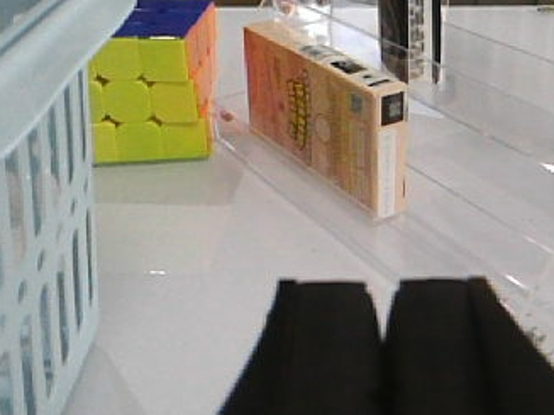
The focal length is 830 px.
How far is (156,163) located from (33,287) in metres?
0.279

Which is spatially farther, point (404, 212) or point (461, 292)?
point (404, 212)

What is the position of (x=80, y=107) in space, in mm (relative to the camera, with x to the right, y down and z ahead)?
(-79, -41, 345)

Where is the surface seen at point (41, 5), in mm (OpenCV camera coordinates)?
(-78, -67, 283)

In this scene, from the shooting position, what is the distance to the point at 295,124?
543 mm

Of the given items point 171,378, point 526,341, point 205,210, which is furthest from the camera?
point 205,210

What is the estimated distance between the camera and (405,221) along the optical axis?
50.0 cm

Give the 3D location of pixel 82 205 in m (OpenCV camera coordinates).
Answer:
(-0.081, -0.001, 0.363)

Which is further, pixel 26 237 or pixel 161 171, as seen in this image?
pixel 161 171

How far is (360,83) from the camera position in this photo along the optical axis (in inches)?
18.28

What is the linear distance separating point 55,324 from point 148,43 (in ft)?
0.798

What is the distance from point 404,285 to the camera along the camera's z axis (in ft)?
0.369

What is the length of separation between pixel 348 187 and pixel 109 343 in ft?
0.545

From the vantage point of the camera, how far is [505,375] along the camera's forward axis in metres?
0.088

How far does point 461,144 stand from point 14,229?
1.229 ft

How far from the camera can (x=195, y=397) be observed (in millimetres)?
386

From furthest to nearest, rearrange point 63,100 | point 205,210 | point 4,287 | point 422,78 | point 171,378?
point 205,210, point 422,78, point 171,378, point 63,100, point 4,287

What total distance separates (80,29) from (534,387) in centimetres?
22.2

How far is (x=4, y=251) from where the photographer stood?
0.908ft

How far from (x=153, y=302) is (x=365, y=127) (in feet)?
0.484

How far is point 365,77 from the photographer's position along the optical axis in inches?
18.63

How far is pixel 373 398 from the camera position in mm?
90
